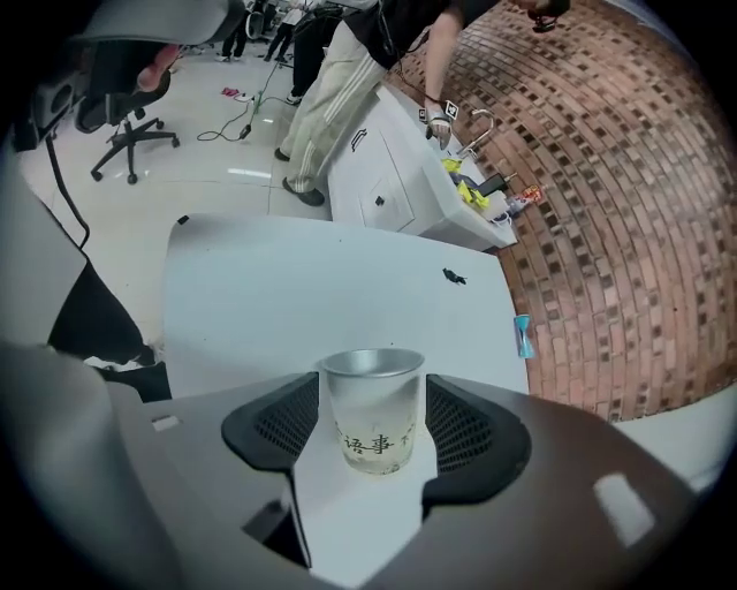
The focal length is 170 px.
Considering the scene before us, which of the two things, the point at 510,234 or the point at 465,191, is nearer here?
the point at 465,191

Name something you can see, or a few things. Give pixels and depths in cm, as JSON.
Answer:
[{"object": "upright cup", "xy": [372, 429], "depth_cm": 8.1}]

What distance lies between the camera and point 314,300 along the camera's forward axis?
152 millimetres

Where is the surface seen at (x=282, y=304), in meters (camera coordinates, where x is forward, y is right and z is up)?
(0.135, -0.073, -0.013)

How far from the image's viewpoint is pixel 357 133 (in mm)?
707

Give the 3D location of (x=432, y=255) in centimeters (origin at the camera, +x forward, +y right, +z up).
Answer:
(28.2, 10.4, 5.8)

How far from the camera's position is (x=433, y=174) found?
37.7 centimetres

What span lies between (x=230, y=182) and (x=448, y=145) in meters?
1.283

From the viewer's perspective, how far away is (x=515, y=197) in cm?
50.1

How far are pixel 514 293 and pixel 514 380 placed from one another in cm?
39.2

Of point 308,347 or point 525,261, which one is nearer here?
point 308,347

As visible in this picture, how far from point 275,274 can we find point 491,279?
50.8cm

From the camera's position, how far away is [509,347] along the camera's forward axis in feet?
1.309

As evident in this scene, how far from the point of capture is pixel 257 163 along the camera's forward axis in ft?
3.064

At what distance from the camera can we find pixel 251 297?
4.80 inches

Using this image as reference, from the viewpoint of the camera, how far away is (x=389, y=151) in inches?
20.85

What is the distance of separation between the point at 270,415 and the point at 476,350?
33.6cm

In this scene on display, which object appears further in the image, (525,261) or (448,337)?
(525,261)
